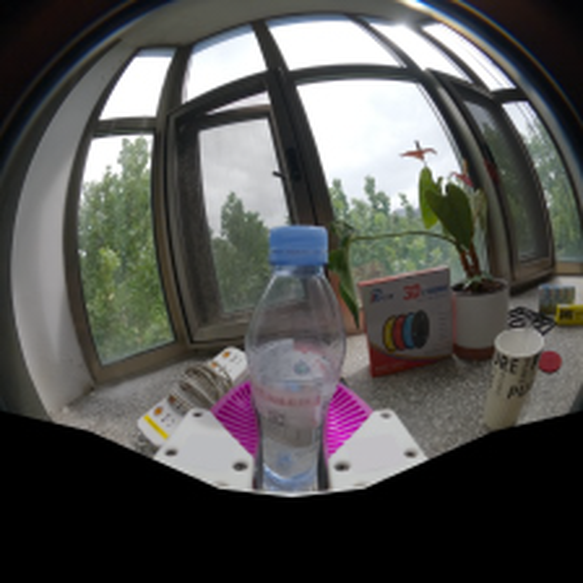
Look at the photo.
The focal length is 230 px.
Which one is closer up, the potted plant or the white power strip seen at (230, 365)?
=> potted plant
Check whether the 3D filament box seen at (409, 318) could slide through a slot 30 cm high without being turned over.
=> yes
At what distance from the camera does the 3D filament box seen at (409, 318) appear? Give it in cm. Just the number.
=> 42.7
